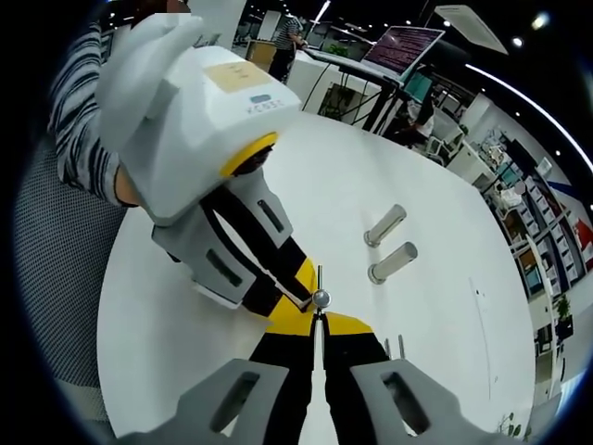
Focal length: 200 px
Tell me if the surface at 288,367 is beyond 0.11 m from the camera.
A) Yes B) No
B
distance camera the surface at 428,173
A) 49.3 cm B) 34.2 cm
A
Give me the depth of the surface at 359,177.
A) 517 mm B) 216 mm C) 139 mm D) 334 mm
D
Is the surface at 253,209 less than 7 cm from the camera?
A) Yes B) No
B
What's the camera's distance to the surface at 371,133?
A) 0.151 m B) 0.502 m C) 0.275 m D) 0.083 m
B
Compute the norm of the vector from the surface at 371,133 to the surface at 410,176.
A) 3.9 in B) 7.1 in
B
